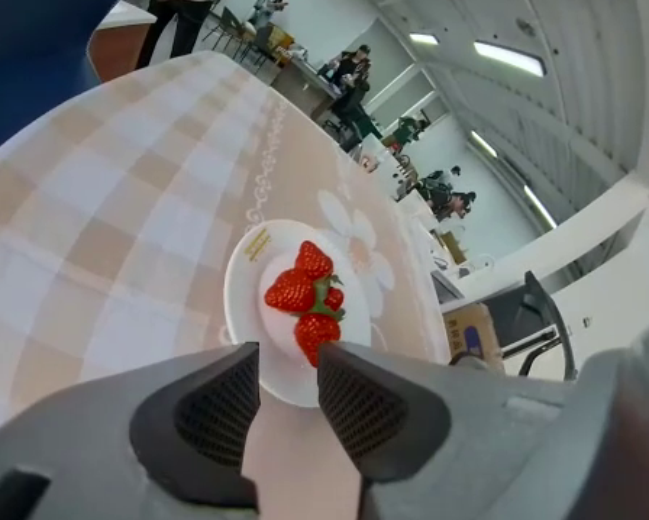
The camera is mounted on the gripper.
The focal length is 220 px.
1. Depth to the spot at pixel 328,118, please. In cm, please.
Approx. 386.2 cm.
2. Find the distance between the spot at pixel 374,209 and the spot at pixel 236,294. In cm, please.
Approx. 34.1 cm.
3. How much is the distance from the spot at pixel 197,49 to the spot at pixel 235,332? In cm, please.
Approx. 376.3 cm.
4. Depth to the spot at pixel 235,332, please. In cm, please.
Approx. 12.9 cm.
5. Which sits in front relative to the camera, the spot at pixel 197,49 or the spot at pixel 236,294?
The spot at pixel 236,294.
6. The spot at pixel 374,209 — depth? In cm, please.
Approx. 41.8 cm.
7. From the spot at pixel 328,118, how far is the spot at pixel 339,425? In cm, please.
Approx. 476.3 cm.
